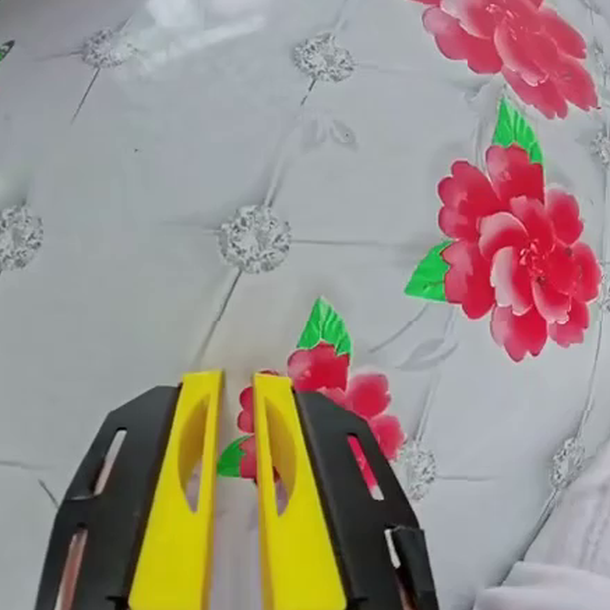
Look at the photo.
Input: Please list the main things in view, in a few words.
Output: Yellow and black gripper, floral-patterned glossy cover, white fabric
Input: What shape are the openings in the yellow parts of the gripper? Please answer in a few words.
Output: Elongated, pointed ovals
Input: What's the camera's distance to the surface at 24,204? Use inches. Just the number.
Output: 6.0
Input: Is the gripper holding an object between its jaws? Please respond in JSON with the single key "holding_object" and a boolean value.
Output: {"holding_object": false}
